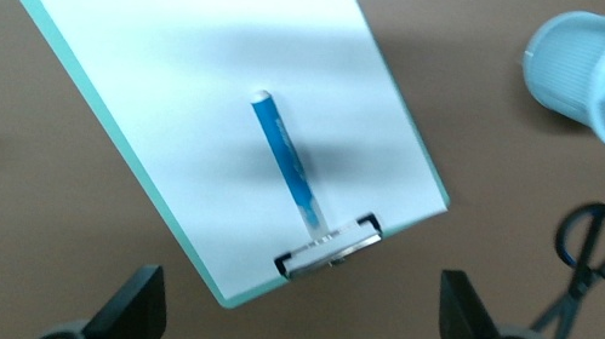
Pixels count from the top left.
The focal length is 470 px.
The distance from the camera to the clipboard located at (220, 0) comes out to 13.8 inches.
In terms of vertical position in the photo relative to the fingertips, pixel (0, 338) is further down.
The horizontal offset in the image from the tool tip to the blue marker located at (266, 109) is 1.7 inches to the left.
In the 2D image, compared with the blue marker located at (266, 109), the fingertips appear lower.
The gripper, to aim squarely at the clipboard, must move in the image up.
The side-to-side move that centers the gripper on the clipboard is 3.0 inches to the left.
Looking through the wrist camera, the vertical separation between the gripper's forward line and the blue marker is 1.5 inches up.
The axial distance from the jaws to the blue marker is 8.0 inches.
